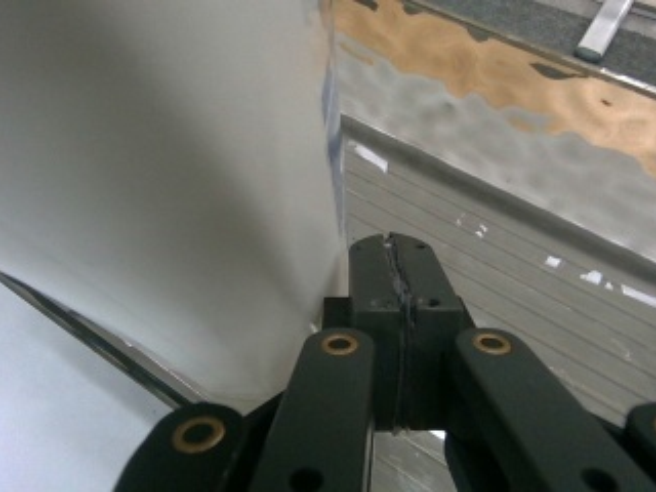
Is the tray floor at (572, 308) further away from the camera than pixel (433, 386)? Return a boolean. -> true
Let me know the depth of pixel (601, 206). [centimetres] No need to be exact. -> 18 cm
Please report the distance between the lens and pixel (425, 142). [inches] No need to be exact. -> 9 in
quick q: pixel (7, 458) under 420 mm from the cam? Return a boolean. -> true
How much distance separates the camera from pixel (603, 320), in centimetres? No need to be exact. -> 18 cm
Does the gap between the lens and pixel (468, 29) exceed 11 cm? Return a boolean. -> true
